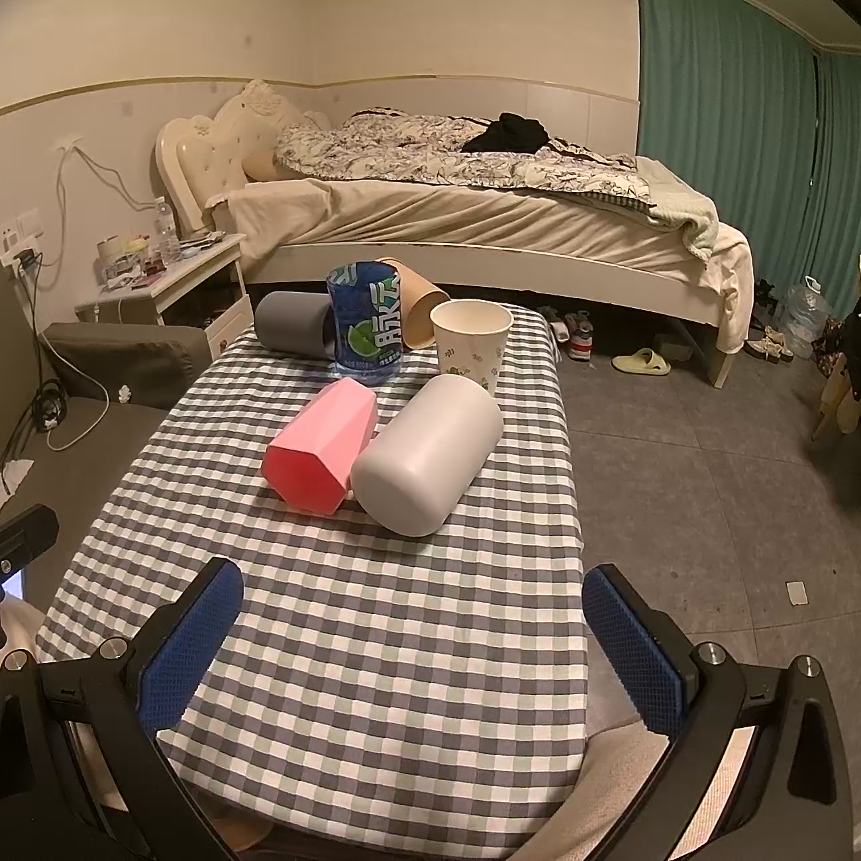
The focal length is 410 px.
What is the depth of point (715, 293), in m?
1.02
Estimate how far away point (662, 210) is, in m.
0.90
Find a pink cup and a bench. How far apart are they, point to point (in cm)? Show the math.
Pink cup: pixel (322, 455), depth ≈ 25.3 cm
Bench: pixel (387, 635), depth ≈ 22.2 cm
Difference in the image plane ≈ 11.4 cm
Depth difference = 25.3 − 22.2 = 3.1 cm
Straight-line distance = √(difference in the image plane² + depth difference²) = √(11.4² + 3.1²) = 11.8 cm
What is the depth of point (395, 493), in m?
0.24
